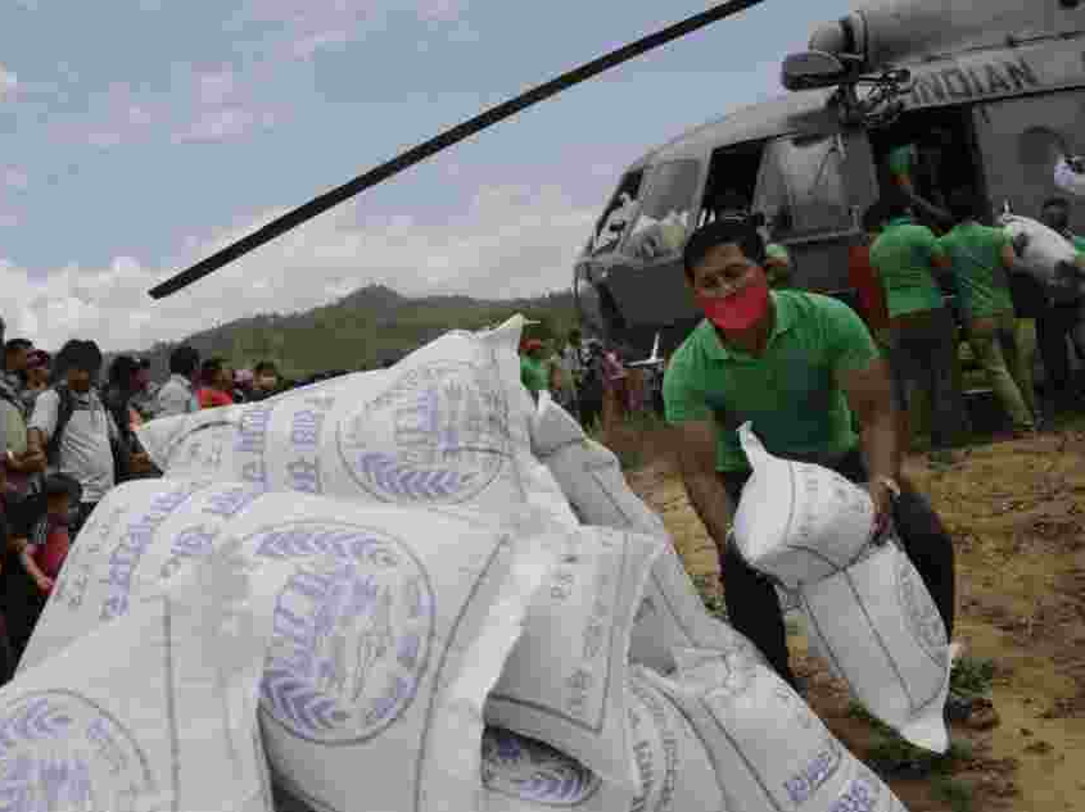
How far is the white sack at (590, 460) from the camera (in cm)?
249.0
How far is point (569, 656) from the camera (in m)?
1.742
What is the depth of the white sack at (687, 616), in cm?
231.8
